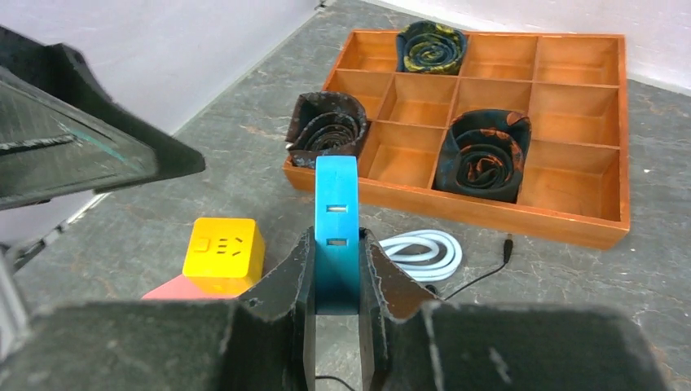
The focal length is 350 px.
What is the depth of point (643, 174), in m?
0.368
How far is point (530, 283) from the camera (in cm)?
33.8
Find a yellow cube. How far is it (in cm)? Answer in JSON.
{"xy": [224, 260], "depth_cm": 32.0}
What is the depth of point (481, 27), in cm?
54.4
